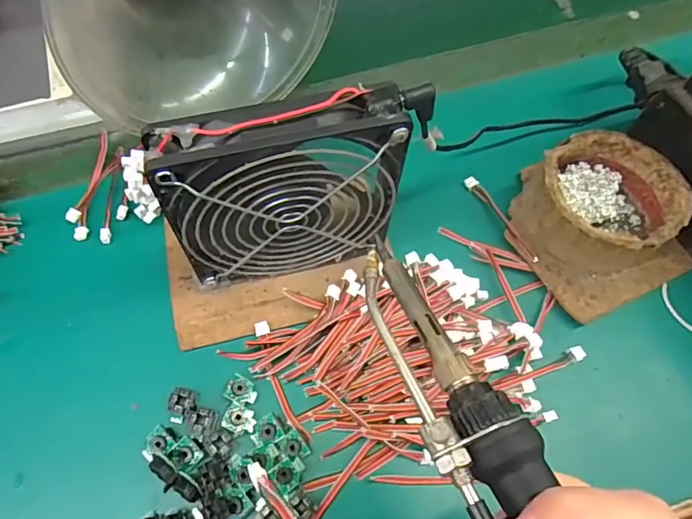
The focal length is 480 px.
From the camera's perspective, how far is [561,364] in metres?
0.29

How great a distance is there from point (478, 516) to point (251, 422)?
161mm

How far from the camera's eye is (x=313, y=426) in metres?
0.27

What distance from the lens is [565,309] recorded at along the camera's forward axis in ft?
0.99

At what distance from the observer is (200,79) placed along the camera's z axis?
33.3cm

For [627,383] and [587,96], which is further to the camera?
[587,96]

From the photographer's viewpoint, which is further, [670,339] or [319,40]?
[319,40]

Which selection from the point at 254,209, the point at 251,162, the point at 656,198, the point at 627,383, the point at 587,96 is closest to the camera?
the point at 251,162

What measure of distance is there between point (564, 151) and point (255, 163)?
213mm

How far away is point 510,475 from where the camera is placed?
5.43 inches

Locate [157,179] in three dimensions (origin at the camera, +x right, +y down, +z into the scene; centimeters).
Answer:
(-8.1, -3.4, 19.8)

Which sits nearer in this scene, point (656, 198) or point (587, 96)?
point (656, 198)

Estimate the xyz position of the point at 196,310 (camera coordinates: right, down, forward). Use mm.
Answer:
(-94, 32, 292)

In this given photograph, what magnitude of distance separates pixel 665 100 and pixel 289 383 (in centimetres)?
28.5

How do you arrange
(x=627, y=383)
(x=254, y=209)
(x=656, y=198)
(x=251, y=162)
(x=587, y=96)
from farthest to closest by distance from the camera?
(x=587, y=96)
(x=656, y=198)
(x=627, y=383)
(x=254, y=209)
(x=251, y=162)

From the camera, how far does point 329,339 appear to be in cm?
28.2

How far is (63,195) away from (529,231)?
0.32 metres

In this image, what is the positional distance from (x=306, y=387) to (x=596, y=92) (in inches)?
12.55

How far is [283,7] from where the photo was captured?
12.81 inches

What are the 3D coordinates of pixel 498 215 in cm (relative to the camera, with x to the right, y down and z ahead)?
(10.2, -3.0, 33.1)

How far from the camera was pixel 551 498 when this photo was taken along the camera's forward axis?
121 mm

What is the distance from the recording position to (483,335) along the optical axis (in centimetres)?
28.0

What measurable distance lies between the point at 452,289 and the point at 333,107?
0.13 meters
